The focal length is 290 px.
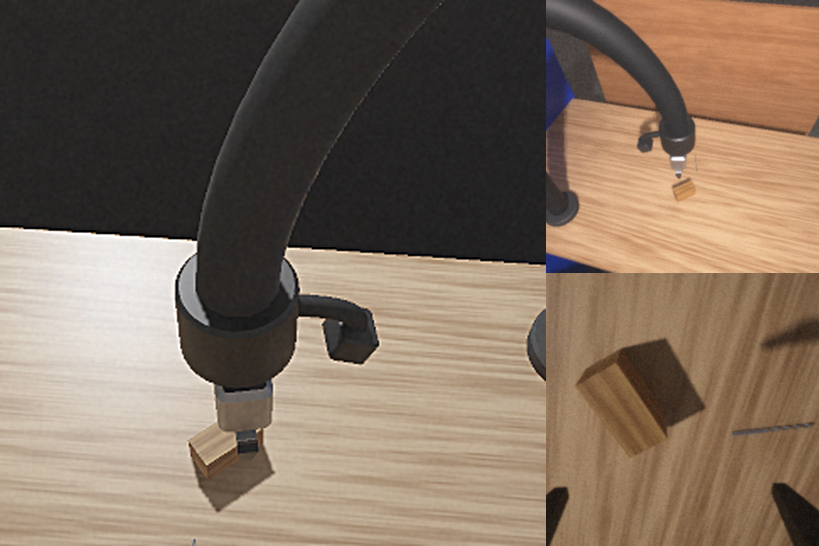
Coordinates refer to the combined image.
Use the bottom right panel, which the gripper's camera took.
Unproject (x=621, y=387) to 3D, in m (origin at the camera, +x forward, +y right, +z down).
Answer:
(0.160, -0.034, -0.012)

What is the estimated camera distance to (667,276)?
16.3 centimetres

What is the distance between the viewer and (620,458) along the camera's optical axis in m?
0.216

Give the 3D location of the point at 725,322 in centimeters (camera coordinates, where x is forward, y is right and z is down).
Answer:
(17.8, 2.6, -5.3)

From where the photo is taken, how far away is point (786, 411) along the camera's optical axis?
211 mm

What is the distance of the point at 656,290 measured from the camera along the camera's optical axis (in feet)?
0.545

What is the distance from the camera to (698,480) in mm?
232

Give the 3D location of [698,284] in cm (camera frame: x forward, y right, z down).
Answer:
(16.7, 0.9, -7.2)

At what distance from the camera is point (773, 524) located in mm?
262

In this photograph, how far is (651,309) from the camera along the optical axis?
170 mm

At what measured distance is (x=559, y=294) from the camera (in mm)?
162

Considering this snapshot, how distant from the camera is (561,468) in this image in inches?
8.49
